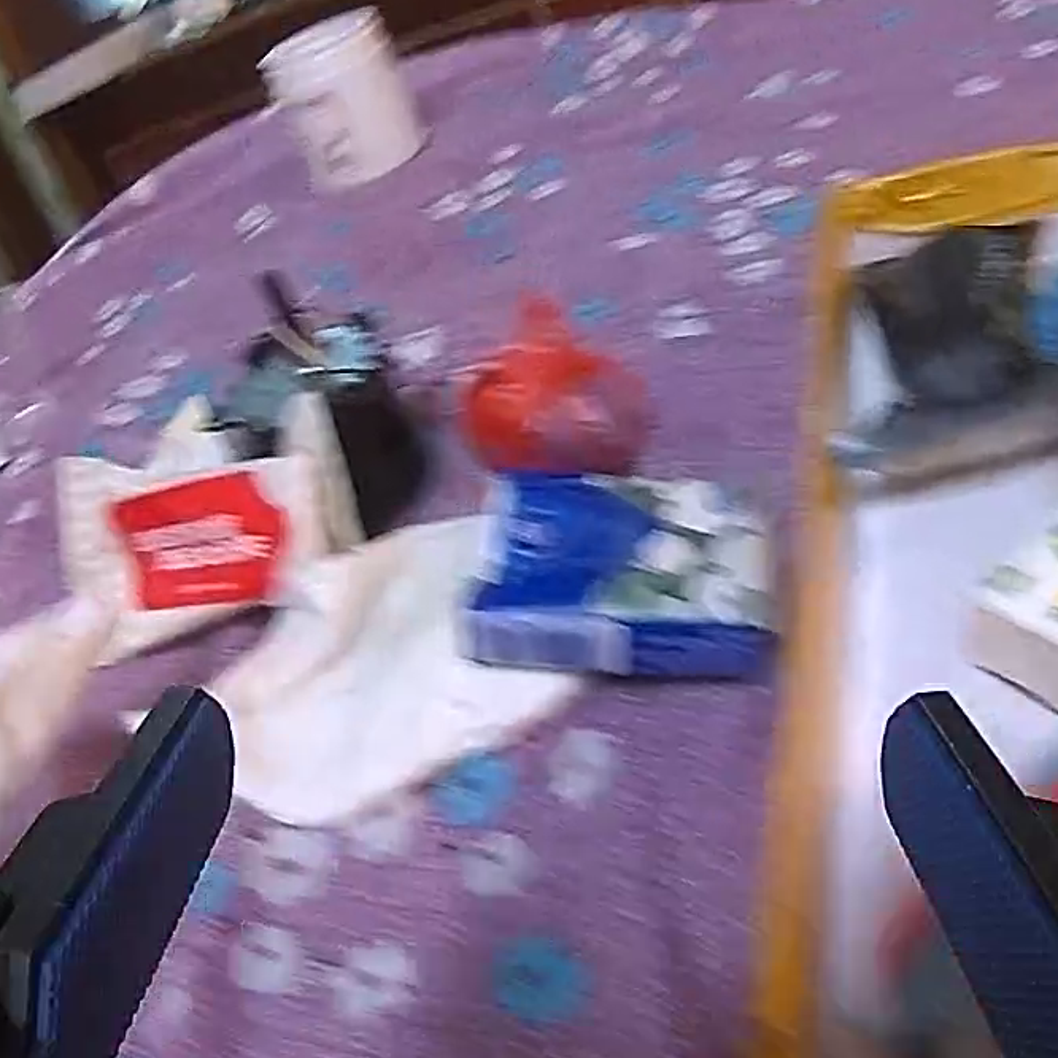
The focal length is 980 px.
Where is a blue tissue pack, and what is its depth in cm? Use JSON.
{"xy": [609, 572], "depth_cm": 23.1}
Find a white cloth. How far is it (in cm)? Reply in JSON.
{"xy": [361, 695], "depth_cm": 25.6}
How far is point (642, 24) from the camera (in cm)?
71.2
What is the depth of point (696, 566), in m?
0.23
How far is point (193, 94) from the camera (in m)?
1.39
